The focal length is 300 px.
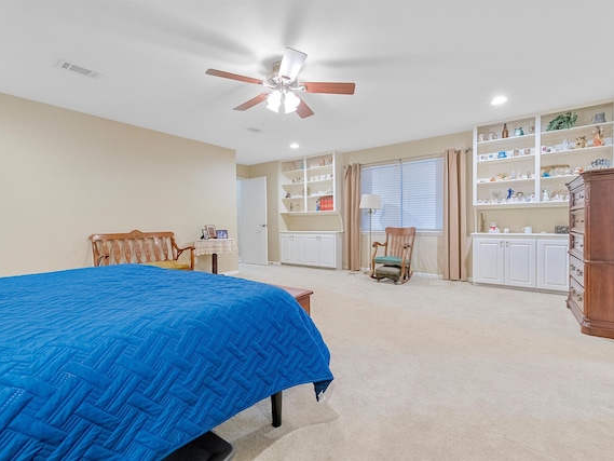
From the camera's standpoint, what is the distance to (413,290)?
14.4ft

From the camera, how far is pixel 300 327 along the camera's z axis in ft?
4.78

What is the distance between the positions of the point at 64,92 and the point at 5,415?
3.94 meters

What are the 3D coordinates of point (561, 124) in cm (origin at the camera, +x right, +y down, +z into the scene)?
(351, -145, 401)

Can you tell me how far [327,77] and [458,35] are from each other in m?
1.22

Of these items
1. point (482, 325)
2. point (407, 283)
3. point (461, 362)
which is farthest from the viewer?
point (407, 283)

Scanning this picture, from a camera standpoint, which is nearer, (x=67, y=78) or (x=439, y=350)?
(x=439, y=350)

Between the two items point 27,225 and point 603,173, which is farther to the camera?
point 27,225

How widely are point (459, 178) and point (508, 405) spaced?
4079 millimetres

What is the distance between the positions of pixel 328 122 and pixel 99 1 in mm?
2975

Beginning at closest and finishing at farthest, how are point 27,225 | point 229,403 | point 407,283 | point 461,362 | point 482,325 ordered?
point 229,403
point 461,362
point 482,325
point 27,225
point 407,283

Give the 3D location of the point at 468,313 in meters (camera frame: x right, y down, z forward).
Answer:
(1.80, 0.92, 3.27)

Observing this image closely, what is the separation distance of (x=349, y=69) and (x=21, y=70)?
316 centimetres

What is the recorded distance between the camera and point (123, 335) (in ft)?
3.16

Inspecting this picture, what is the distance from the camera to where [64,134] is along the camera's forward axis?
3928 millimetres

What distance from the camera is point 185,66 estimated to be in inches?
113

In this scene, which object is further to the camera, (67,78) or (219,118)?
(219,118)

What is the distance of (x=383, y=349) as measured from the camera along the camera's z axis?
2412 millimetres

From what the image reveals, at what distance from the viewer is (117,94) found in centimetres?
348

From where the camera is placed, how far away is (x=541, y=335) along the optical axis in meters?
2.62

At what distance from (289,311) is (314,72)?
2487 mm

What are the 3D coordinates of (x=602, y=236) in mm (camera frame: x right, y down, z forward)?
(2618, 59, 2566)

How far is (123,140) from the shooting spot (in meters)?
4.47
